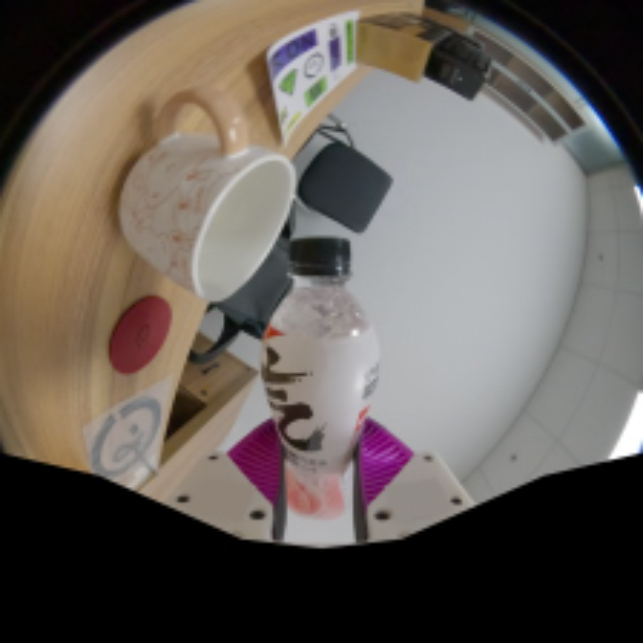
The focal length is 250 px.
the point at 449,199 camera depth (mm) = 1255
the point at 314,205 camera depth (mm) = 1064
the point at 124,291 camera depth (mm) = 151
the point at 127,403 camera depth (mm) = 209
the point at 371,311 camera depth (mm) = 1402
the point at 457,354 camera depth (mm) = 1403
